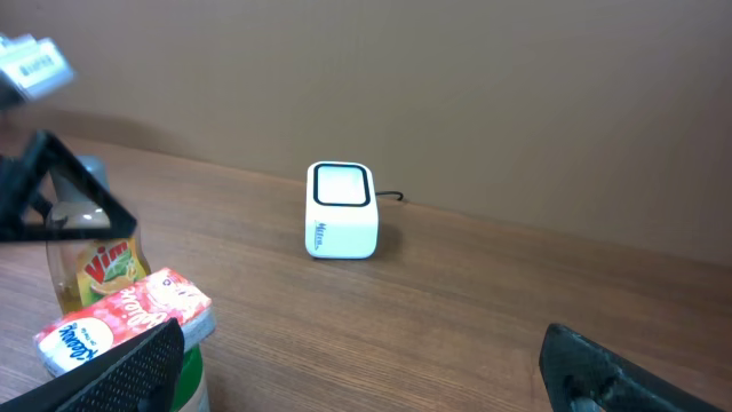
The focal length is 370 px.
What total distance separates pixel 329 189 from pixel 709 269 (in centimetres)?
55.8

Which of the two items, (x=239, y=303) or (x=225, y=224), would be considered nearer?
(x=239, y=303)

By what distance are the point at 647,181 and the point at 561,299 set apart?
0.806 ft

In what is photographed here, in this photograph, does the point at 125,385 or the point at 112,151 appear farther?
the point at 112,151

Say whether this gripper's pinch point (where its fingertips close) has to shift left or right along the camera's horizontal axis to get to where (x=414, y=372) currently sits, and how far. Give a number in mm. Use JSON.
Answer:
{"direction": "right", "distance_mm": 46}

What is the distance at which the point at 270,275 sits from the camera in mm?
429

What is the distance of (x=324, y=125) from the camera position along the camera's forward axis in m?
0.64

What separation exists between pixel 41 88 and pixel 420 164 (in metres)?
0.48

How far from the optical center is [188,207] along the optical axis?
55.7 cm

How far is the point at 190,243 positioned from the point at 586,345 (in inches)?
18.82

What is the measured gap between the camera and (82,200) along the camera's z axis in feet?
0.84

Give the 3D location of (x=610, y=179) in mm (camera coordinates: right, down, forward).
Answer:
(365, -38, 541)

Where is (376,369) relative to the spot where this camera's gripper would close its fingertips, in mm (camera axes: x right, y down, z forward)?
(13, 108, 228)

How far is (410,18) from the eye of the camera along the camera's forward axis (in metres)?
0.53

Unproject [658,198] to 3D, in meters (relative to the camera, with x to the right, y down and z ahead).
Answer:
(0.431, -0.009, 0.534)

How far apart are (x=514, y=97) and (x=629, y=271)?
0.952 ft

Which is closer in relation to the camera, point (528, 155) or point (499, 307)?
point (499, 307)

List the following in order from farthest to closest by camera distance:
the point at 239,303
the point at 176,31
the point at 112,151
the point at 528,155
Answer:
the point at 112,151, the point at 176,31, the point at 528,155, the point at 239,303

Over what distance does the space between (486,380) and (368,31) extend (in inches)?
19.03

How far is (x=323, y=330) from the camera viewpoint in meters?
0.36

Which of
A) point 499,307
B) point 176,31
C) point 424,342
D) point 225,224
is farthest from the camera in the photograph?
point 176,31

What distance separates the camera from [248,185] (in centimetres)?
65.1

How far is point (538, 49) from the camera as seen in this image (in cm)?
50.0

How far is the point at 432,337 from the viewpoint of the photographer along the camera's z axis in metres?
0.36

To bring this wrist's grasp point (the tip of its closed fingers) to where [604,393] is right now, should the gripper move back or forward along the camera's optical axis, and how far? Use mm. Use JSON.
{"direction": "back", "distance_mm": 24}

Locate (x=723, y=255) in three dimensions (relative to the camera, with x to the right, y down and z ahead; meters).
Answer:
(0.531, 0.075, 0.540)

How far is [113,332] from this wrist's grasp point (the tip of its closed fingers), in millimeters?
166
